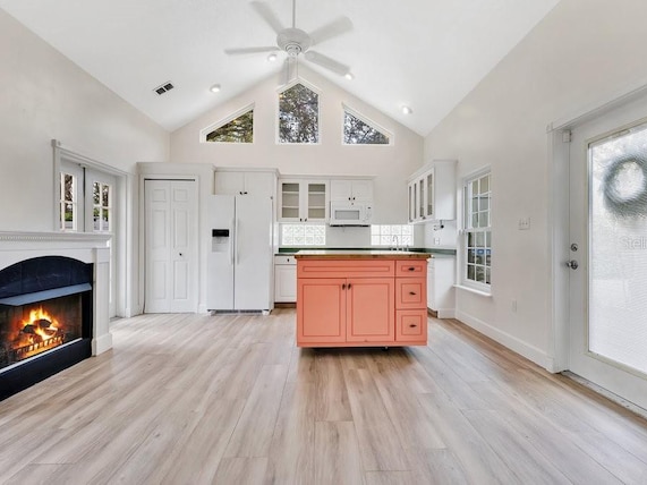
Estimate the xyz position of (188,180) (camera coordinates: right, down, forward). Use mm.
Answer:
(-2022, -927, 4758)

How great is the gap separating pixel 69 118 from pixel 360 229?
4196 mm

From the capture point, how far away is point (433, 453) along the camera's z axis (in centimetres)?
152

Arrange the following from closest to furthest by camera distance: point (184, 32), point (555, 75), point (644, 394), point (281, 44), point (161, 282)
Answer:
point (644, 394)
point (555, 75)
point (281, 44)
point (184, 32)
point (161, 282)

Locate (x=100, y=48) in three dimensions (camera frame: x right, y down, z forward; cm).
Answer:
(-233, -203, 332)

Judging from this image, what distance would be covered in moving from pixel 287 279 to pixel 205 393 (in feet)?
10.1

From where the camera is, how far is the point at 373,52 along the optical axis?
4080 mm

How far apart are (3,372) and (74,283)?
2.64 ft

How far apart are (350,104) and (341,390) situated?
4922 mm

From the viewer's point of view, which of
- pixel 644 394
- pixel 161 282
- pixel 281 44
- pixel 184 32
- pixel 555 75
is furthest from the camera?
pixel 161 282

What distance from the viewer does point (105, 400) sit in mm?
2068

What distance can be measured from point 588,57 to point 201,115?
5277 millimetres

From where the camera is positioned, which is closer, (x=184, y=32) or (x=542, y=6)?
(x=542, y=6)

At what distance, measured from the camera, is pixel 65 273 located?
2.64m

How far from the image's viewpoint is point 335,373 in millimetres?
2521

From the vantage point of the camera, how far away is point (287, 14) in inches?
148

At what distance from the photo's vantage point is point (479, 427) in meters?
1.74

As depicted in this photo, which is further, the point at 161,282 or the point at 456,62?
the point at 161,282

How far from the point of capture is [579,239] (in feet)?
7.85

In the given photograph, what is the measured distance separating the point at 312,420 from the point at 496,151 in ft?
10.2

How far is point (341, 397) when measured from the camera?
2110 millimetres

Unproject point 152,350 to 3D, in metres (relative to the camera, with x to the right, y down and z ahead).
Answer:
(-1.65, 1.04, 3.06)

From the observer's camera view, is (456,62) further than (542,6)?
Yes
